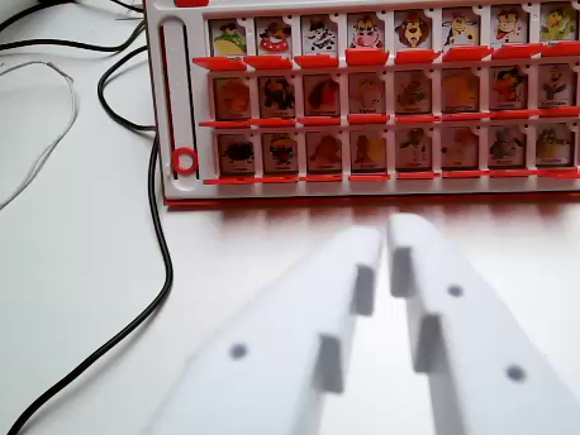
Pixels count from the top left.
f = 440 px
What is the Euclidean distance between the board located at 386,48 and the point at 276,79?
Answer:
78 mm.
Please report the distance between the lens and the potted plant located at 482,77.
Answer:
Can't see any potted plant.
Which of these is closer to the viewer: the point at 462,387 or the point at 272,213?
Answer:
The point at 462,387.
